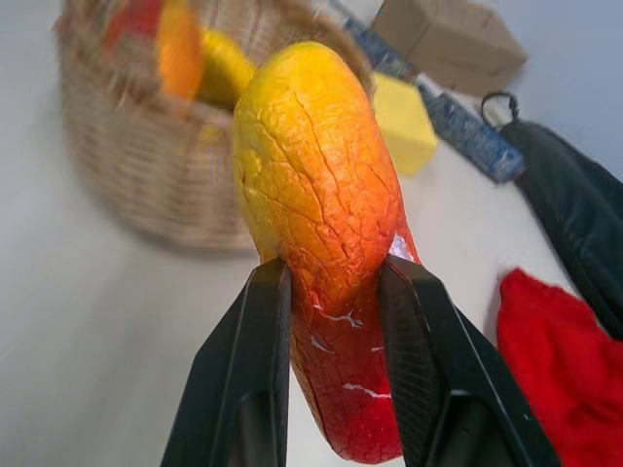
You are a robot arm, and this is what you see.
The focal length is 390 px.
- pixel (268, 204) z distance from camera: 88 mm
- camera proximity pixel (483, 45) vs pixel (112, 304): pixel (112, 304)
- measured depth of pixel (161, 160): 192 mm
